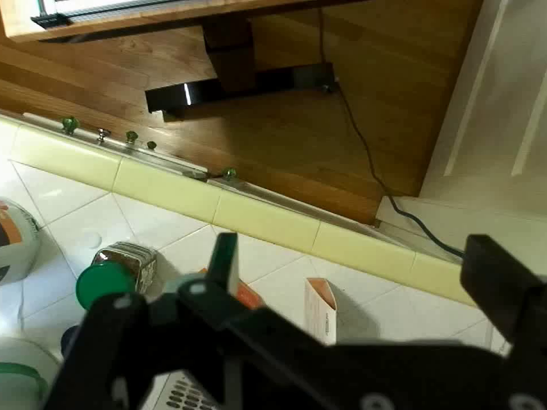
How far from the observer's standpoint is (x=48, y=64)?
1.55 m

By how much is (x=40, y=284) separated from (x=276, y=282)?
32.2 centimetres

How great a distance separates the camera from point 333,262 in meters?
0.60

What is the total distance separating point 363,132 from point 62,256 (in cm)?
126.4

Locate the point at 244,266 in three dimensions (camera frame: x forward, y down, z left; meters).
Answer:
(0.597, 0.088, 0.042)

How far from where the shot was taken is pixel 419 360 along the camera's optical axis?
91 millimetres

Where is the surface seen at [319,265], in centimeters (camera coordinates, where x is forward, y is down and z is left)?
(60.2, 8.8, -6.6)

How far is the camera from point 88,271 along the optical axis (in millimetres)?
463

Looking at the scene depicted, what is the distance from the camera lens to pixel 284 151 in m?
1.60

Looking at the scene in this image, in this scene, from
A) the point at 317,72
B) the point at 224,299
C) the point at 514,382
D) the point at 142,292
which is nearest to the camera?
the point at 514,382

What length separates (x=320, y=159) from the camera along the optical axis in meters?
1.61

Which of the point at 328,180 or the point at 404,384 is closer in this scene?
the point at 404,384

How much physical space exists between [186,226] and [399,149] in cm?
121.4

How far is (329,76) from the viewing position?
4.904 ft

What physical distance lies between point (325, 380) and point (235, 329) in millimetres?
25

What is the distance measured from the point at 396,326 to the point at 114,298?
57.5 cm

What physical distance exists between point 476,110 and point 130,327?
145.6cm

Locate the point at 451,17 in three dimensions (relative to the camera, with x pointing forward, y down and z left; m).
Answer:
(1.583, -0.706, -0.668)

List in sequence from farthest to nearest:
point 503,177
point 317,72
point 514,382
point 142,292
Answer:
point 317,72 → point 503,177 → point 142,292 → point 514,382

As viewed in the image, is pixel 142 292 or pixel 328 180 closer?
pixel 142 292

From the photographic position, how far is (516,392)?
2.82 inches

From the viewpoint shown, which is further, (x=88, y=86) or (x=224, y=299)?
(x=88, y=86)

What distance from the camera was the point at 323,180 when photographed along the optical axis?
161.9 cm
